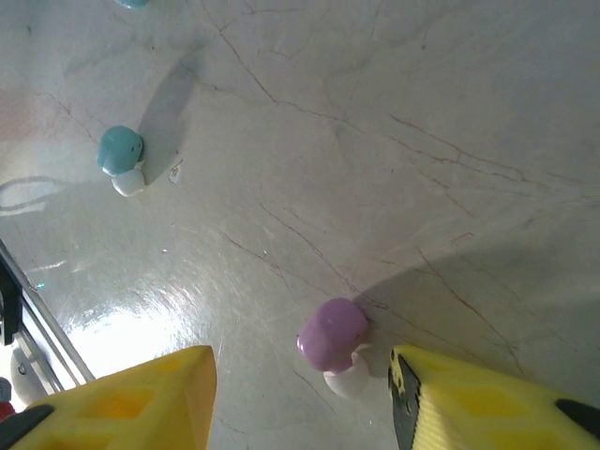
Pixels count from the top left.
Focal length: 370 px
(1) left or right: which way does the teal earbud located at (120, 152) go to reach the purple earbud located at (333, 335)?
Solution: right
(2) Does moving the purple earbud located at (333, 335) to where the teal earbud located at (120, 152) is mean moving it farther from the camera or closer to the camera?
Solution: farther
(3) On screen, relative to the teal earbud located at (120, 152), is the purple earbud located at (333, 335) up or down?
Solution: down
